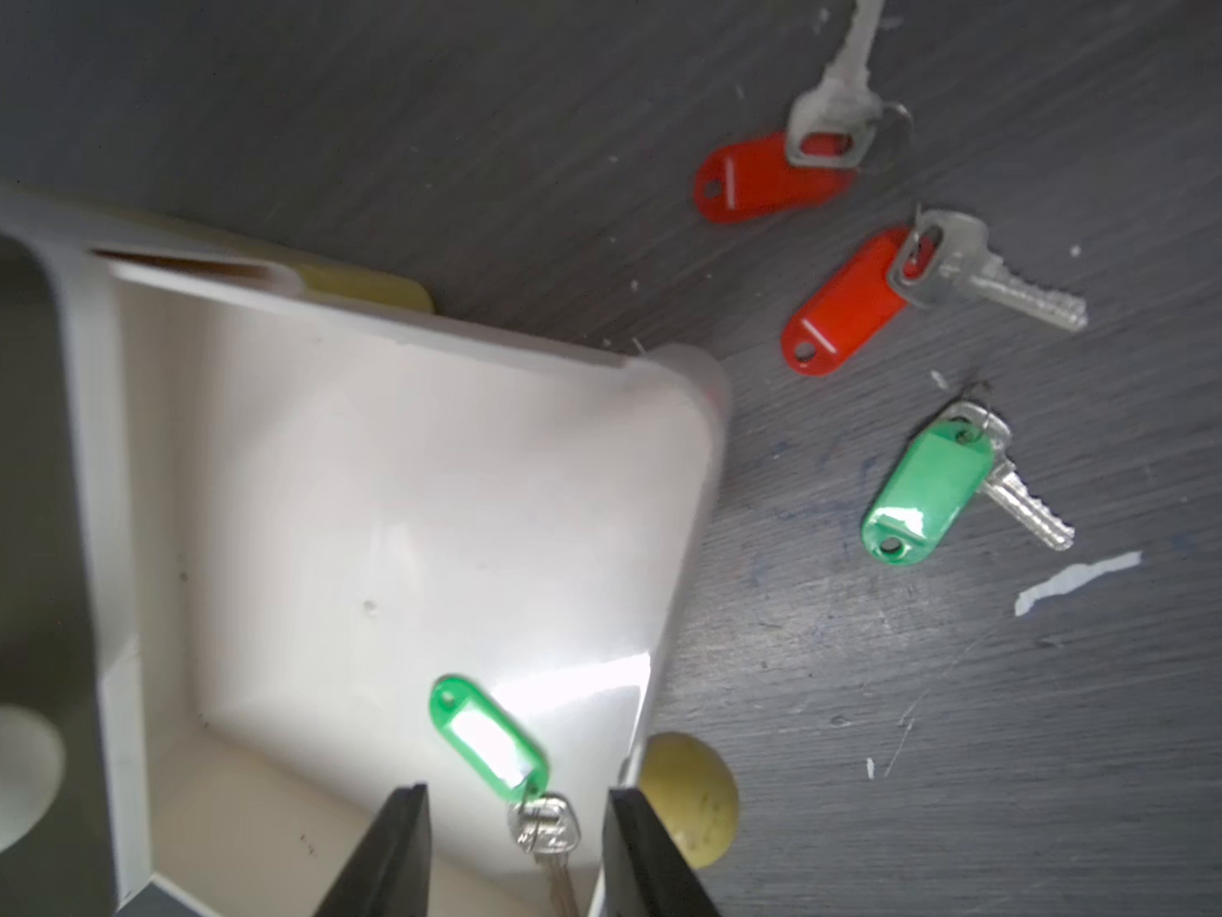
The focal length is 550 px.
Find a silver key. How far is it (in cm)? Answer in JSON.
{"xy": [963, 269], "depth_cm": 16.0}
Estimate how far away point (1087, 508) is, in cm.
16.4
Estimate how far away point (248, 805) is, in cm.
21.6
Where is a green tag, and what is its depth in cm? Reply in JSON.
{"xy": [475, 725], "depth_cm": 18.4}
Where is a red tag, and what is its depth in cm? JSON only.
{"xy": [749, 183], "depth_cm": 17.5}
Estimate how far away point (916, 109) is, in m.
0.157
